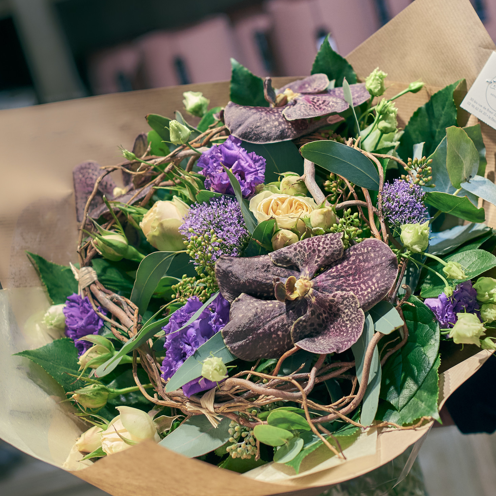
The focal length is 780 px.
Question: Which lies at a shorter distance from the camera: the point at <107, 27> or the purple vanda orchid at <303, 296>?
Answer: purple vanda orchid at <303, 296>

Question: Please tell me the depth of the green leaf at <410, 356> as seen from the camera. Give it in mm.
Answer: 420

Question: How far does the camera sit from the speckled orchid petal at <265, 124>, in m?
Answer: 0.459

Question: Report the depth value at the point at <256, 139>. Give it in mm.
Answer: 455

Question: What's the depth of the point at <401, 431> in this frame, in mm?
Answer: 402

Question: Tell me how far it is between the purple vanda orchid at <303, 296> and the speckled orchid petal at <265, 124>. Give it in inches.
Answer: 4.4

